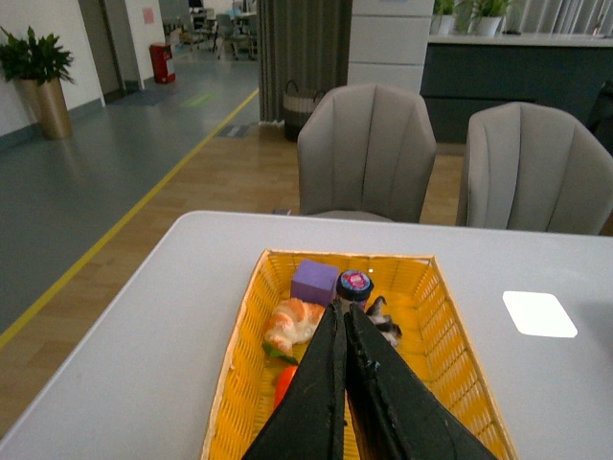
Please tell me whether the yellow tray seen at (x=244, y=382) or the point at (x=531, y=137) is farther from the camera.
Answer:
The point at (x=531, y=137).
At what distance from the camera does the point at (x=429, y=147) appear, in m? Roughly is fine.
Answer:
1.11 m.
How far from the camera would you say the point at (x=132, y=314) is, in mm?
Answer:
594 mm.
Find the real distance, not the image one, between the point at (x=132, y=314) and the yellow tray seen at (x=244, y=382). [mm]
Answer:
264 mm.
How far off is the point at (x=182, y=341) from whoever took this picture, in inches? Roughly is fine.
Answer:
21 in.
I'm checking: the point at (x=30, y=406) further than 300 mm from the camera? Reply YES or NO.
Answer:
YES.
